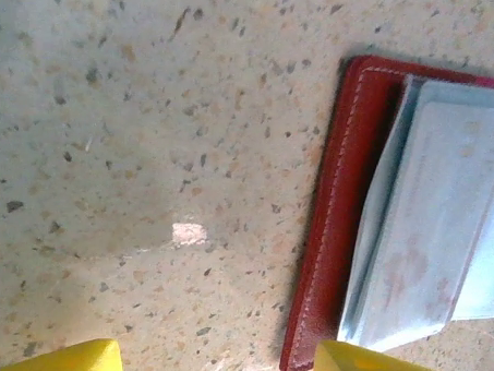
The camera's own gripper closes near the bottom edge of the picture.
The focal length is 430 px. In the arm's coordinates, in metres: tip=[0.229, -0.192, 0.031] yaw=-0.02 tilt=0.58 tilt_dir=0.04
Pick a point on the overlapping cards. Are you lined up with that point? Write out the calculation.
Overlapping cards: at (456, 222)
Where the gripper would land: (167, 303)
Gap right in the picture ≈ 0.107 m
Gap up in the picture ≈ 0.001 m
Picture right, in the arm's axes = (cos(yaw), sin(yaw)) = (cos(-0.02), sin(-0.02)) = (1.000, -0.020)
Picture up, in the arm's axes = (-sin(yaw), cos(yaw)) = (0.020, 1.000)
Move = gap right × picture right + gap up × picture up = 0.107 × (1.000, -0.020) + 0.001 × (0.020, 1.000) = (0.107, -0.001) m
Goal = tip + move = (0.229, -0.192) + (0.107, -0.001) = (0.336, -0.193) m
Distance to move = √(0.107² + (-0.001)²) = 0.107 m
Lined up (within 0.02 m)? 0.107 ≥ 0.02, so no
